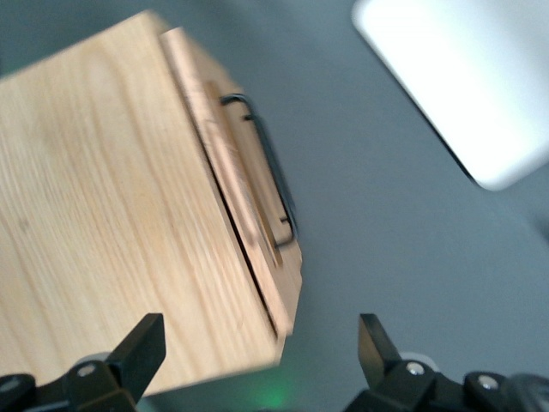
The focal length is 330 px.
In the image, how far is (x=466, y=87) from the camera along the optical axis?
1.827ft

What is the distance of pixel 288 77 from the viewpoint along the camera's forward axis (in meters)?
0.59

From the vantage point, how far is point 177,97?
11.49 inches

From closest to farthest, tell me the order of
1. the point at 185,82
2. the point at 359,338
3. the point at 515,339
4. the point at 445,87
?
the point at 359,338 → the point at 185,82 → the point at 445,87 → the point at 515,339

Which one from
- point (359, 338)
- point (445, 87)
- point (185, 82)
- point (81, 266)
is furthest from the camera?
point (445, 87)

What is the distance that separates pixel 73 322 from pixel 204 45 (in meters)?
0.50

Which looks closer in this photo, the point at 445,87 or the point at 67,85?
the point at 67,85

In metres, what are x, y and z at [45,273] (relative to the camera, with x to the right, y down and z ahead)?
(-0.237, 0.068, 0.333)

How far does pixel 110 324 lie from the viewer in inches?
13.13

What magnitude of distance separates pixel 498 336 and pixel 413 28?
1.902ft

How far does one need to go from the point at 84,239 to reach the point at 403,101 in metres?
0.53

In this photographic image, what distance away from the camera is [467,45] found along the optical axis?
0.55 meters

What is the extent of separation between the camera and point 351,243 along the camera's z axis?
2.052 ft

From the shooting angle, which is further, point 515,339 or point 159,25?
point 515,339

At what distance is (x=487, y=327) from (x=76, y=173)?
2.329 feet

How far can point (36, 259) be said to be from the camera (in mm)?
332

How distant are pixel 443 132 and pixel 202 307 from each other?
49.7 centimetres

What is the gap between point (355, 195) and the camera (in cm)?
61.0

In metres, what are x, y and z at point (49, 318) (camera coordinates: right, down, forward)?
(-0.239, 0.117, 0.342)

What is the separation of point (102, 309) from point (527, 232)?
67.2 cm

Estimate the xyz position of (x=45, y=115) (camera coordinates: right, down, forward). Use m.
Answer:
(-0.220, -0.086, 0.309)

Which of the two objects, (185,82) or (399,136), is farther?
(399,136)

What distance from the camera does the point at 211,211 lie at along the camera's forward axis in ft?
0.99
